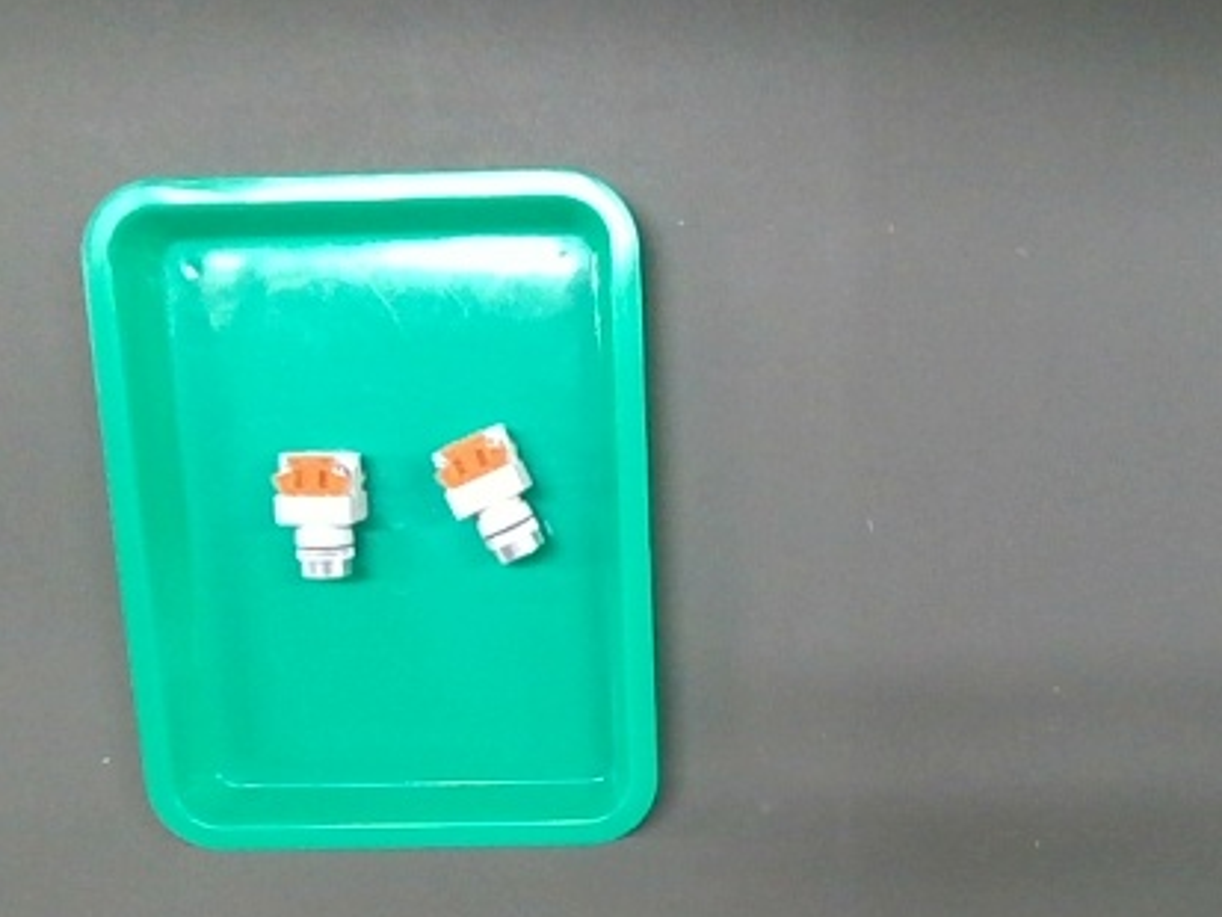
(1) Judging by the image, how wide do you think the green tray @ (448, 696) is? (in centimetres) Use a full sentence.
Solution: The green tray @ (448, 696) is approximately 26.2 cm in width.
(2) Give me the range from the camera to the green tray @ (448, 696). (in centimetres) Use a full sentence.
Solution: The distance from the camera to the green tray @ (448, 696) is 60.5 cm.
